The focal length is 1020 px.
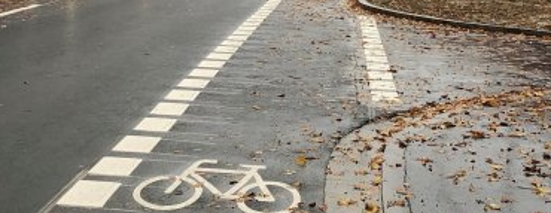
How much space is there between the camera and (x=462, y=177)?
6.71 meters

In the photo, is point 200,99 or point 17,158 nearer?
point 17,158

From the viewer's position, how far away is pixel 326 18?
18066 mm

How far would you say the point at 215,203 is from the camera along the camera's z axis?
6.08 meters

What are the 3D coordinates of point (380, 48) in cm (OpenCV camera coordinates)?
(141, -78, 1391)

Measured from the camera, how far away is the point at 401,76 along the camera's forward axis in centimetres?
1141

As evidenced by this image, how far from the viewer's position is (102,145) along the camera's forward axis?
7.51 metres

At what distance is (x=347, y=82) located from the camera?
10.9 meters

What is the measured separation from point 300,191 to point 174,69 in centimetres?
526

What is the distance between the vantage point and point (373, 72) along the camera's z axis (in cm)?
1175

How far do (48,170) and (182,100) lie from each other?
9.57 feet

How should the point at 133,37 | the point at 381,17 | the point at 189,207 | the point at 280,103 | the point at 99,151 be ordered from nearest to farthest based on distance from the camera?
the point at 189,207, the point at 99,151, the point at 280,103, the point at 133,37, the point at 381,17

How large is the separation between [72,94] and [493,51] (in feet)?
21.8

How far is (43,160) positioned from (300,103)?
322cm

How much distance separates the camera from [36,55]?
40.0 feet

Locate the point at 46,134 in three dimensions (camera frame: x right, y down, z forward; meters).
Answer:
(-1.77, 0.22, 7.81)

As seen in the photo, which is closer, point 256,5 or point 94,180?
point 94,180

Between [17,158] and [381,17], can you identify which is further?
[381,17]

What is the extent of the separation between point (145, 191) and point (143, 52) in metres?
6.64

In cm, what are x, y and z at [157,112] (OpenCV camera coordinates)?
(-103, 5, 886)

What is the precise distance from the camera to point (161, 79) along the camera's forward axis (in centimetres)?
1066

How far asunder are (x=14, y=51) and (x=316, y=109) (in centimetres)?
490

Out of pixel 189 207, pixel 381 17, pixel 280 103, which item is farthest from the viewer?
pixel 381 17
